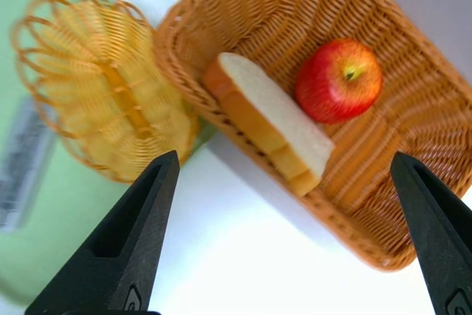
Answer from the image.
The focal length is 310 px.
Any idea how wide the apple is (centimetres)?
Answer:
8.1
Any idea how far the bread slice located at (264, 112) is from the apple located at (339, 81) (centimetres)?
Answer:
8.6
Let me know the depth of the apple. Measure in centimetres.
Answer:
28.0
